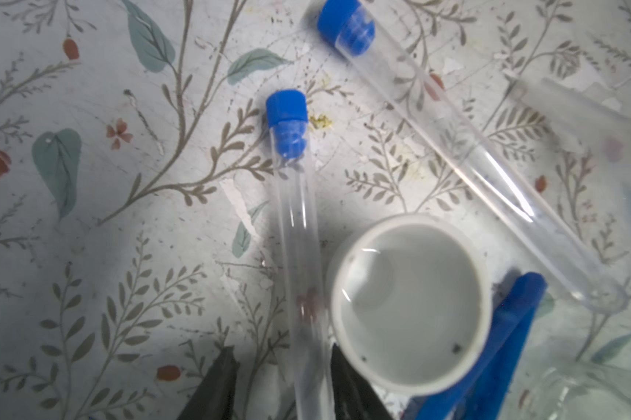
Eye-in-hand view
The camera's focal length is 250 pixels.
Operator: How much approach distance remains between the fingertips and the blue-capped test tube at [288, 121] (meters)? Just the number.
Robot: 0.035
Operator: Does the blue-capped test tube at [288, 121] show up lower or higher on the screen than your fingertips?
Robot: higher
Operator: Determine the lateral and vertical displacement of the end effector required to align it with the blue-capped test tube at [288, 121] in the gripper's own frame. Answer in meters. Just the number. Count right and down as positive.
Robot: 0.003, -0.077
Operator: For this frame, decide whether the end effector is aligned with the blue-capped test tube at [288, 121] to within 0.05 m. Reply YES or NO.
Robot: NO
